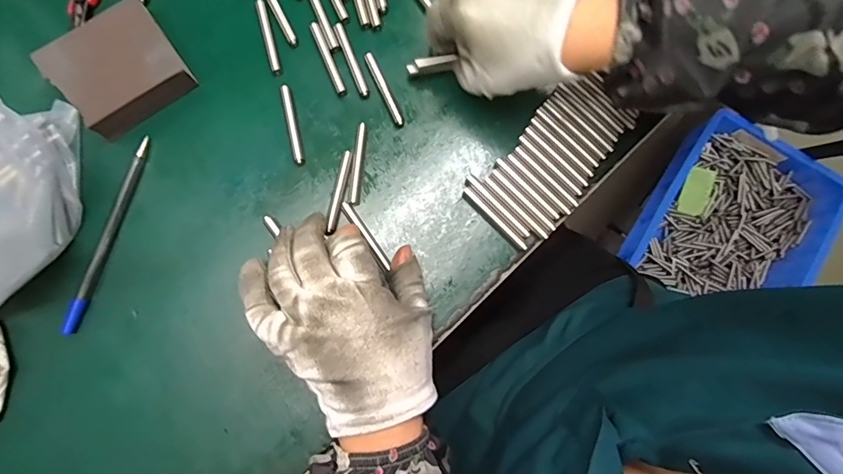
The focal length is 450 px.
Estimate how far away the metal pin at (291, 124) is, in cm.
32.7
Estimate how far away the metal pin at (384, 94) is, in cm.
33.1
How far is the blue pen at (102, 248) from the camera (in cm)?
31.6
